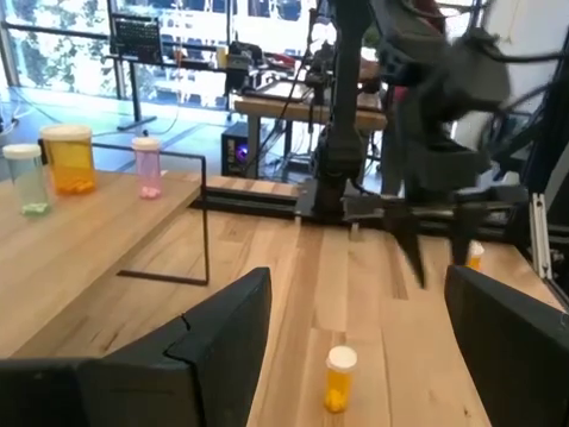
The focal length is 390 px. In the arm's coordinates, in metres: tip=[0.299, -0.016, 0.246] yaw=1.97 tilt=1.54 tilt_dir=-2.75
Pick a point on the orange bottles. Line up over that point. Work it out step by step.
Orange bottles: at (341, 378)
Where the gripper would land: below the image
Gap right in the image ≈ 0.031 m
Gap up in the image ≈ 0.176 m
Image right, in the arm's axes = (cos(yaw), sin(yaw)) = (cos(1.97), sin(1.97)) = (-0.389, 0.921)
Image up, in the arm's axes = (-sin(yaw), cos(yaw)) = (-0.921, -0.389)
Move = gap right × image right + gap up × image up = 0.031 × (-0.389, 0.921) + 0.176 × (-0.921, -0.389) = (-0.174, -0.040) m
Goal = tip + move = (0.299, -0.016) + (-0.174, -0.040) = (0.125, -0.056) m
Length of the move = √((-0.174)² + (-0.040)²) = 0.179 m
Already lined up (within 0.02 m)? 0.179 ≥ 0.02, so no
